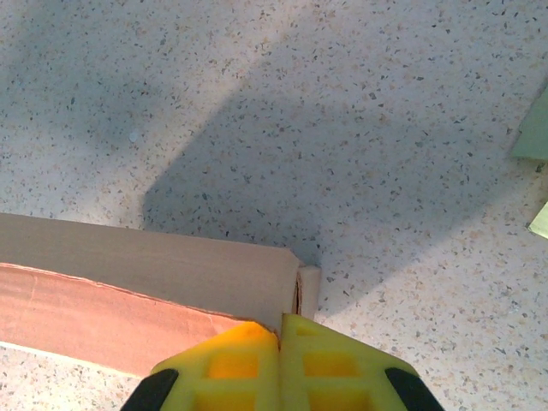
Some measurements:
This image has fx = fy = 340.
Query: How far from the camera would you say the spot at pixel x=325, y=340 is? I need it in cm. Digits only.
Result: 7.4
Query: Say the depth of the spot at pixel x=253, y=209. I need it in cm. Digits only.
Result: 21.6
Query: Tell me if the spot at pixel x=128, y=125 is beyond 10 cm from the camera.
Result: yep
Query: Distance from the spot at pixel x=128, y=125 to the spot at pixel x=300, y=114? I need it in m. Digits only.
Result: 0.128
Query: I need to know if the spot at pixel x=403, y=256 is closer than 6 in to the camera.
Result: nope
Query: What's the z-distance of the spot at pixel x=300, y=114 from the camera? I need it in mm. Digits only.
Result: 212
